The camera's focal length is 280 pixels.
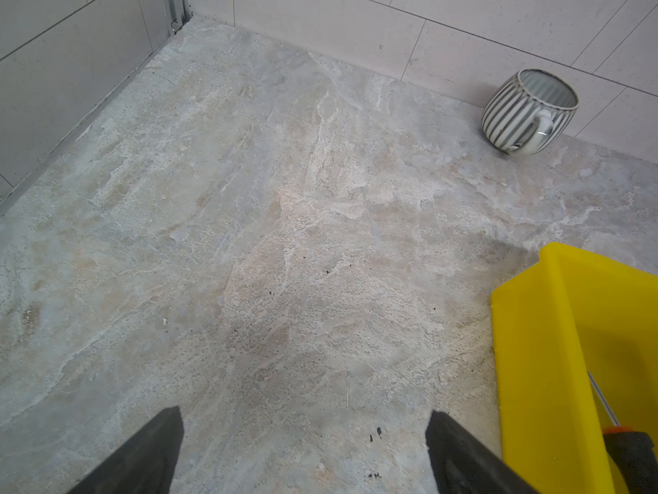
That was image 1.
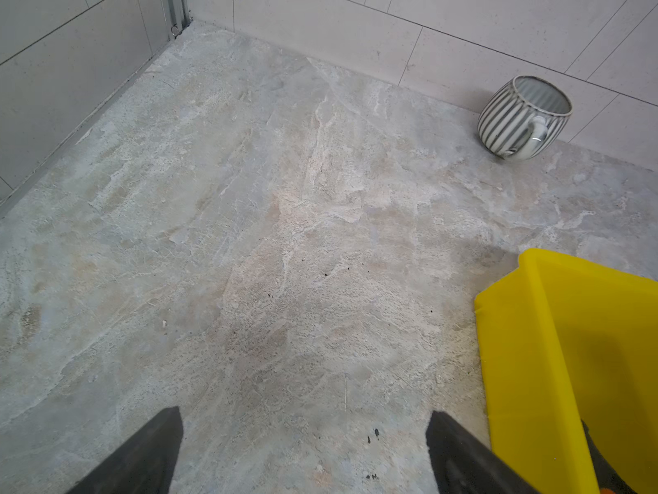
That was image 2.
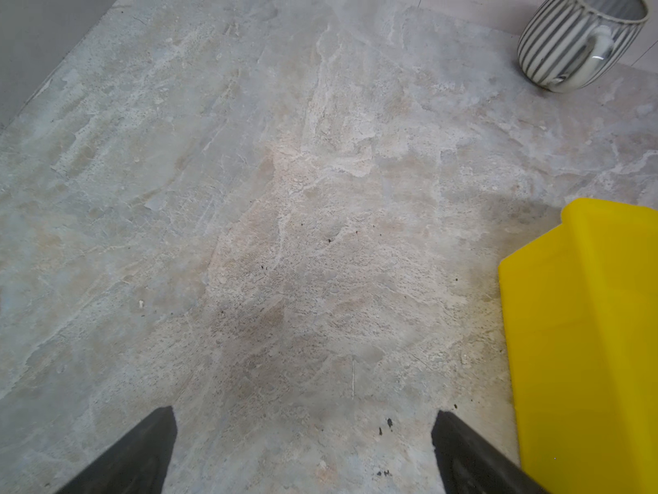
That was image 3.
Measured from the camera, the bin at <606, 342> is 6.1 inches away.
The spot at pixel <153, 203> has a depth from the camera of 8.3 inches.
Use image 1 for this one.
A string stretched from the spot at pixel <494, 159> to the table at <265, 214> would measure 13.3 inches.
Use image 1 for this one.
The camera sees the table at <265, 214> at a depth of 10.9 inches.
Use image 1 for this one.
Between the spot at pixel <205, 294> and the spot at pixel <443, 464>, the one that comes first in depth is the spot at pixel <443, 464>.
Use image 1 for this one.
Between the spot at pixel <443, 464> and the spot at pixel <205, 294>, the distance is 7.7 inches.
